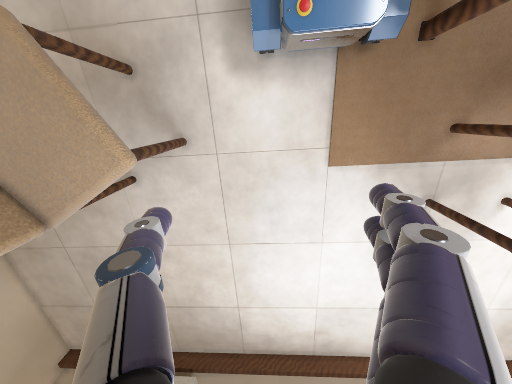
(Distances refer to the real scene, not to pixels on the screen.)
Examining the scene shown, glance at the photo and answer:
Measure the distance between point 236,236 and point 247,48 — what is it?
101.3 centimetres

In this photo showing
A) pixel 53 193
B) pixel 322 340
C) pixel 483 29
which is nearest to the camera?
pixel 53 193

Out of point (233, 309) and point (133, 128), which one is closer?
point (133, 128)

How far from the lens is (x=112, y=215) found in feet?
3.953

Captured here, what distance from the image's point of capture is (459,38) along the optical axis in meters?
0.774

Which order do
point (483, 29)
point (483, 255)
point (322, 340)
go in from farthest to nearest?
point (322, 340)
point (483, 255)
point (483, 29)

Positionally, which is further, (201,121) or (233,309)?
(233,309)

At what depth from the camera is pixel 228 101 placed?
920mm

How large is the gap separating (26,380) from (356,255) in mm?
2715

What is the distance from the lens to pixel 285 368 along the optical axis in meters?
1.555

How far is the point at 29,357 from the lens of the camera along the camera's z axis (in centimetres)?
149.8

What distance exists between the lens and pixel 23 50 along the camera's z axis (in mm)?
460

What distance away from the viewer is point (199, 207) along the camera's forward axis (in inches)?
45.22

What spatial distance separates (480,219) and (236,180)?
1431mm

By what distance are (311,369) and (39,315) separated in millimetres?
2329

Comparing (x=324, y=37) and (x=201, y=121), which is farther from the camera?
(x=201, y=121)

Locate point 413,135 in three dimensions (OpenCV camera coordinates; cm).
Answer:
(78.0, -28.0, 92.1)

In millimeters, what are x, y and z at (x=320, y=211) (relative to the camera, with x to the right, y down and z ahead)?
(387, 117, 1114)

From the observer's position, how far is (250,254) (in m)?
1.261

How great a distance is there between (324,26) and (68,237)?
187.3cm

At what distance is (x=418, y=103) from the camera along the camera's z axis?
86.9 cm

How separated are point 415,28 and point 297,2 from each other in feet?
1.905

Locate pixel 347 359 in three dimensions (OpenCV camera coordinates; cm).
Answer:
(78.0, 142.9, 158.6)
